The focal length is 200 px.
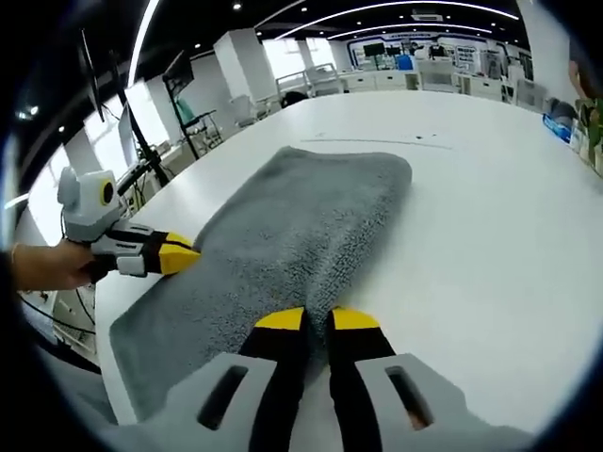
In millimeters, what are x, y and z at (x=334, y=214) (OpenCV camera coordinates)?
(19, -5, 162)

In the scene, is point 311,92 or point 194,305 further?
point 311,92

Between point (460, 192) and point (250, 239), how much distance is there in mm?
216

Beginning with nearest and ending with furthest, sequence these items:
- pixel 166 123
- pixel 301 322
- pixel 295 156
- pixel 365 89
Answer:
pixel 301 322
pixel 295 156
pixel 365 89
pixel 166 123

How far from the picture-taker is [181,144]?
69.46 inches

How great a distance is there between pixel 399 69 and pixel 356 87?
99.1 centimetres

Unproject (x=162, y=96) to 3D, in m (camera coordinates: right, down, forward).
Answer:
(-3.420, -2.840, 2.931)

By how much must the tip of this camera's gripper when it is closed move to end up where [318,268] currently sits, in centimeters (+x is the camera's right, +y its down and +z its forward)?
(-0.6, -2.3, 0.1)

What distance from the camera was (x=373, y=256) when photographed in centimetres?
14.6

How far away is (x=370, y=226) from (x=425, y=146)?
200 mm

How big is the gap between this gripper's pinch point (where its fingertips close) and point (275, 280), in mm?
40

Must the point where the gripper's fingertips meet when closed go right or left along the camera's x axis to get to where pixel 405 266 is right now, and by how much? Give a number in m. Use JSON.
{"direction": "right", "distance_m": 0.057}

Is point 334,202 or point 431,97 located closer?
point 334,202

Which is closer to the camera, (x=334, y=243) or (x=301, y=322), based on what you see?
(x=301, y=322)

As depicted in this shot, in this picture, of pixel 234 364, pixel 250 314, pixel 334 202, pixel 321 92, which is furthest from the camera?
pixel 321 92

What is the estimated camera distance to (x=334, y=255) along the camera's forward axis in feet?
0.430

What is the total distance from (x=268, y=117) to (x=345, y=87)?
208.5 cm

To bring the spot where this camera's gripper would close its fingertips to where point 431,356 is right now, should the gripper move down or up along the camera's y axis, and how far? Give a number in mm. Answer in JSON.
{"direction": "down", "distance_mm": 24}

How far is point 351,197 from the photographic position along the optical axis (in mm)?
170

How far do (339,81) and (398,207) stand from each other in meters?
2.746

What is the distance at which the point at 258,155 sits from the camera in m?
0.401

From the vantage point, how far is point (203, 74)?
3.336 meters

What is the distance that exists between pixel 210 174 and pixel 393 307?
1.502ft

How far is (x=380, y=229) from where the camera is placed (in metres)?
0.146

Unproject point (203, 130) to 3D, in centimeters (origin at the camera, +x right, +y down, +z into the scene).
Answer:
(-121.2, -100.3, 183.0)

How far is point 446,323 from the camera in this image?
91mm

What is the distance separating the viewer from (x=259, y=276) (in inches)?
5.59
